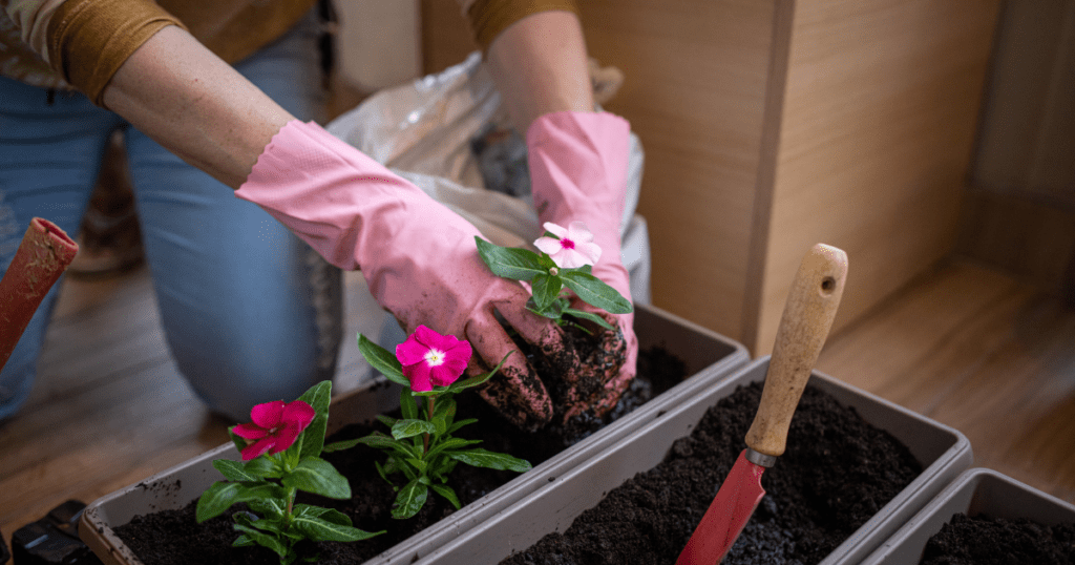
[request] quick q: the pink rubber glove at (406, 256) under 500 millimeters from the cam?
A: Yes
B: No
[reply] B
[request] Report the depth value at the wooden trowel handle.
A: 488 millimeters
B: 275 millimeters
[reply] A
[request] Range to the spot at pixel (693, 454)?
A: 319 millimeters
B: 161 millimeters
C: 631 millimeters
D: 82 millimeters
[reply] C
[request] What depth would a depth sensor at the camera report for the spot at pixel (762, 175)?
A: 1680 millimeters
B: 853 millimeters
C: 433 millimeters
D: 220 millimeters
[reply] B
[request] What is the depth value of the spot at pixel (753, 288)?
A: 461 millimeters
B: 904 millimeters
C: 235 millimeters
[reply] B
[request] distance from camera to the spot at pixel (767, 170)?
A: 550 millimeters
B: 845 millimeters
[reply] B
